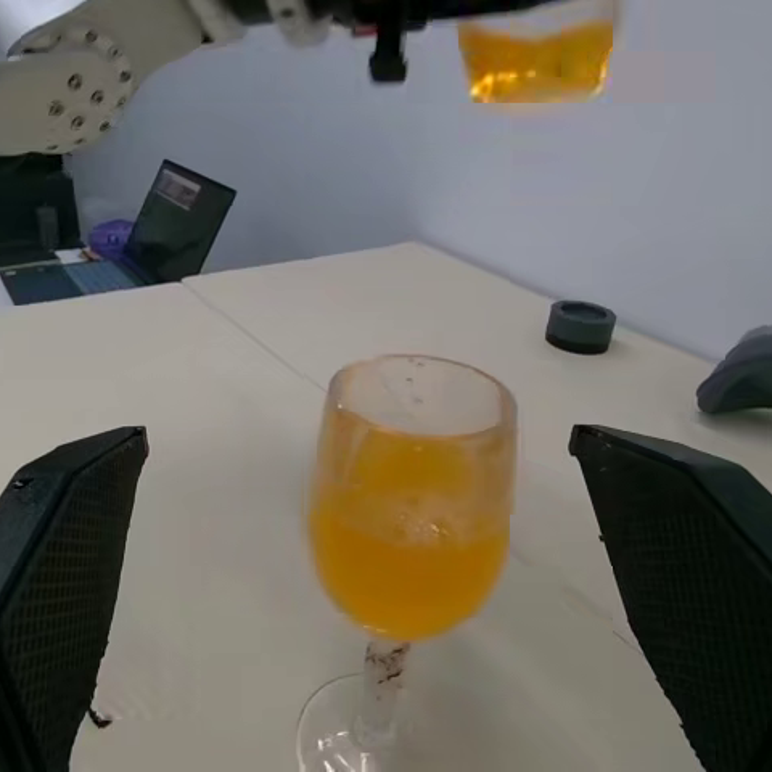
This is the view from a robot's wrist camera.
Which way, right or left, should the small dark round cap at <581, 328> be shifted to be centred horizontally in the image? Return JSON.
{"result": "left"}

To bring the drink to the small dark round cap at <581, 328>, should the robot move it toward the left or the right side of the image? Return JSON.
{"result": "right"}

Looking at the gripper camera image, is the drink wider than 4.2cm? Return JSON.
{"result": true}

Is the small dark round cap at <581, 328> slimmer than 3.4cm? Return JSON.
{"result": false}

Looking from the drink in the image, is the small dark round cap at <581, 328> up or down? Return JSON.
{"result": "up"}

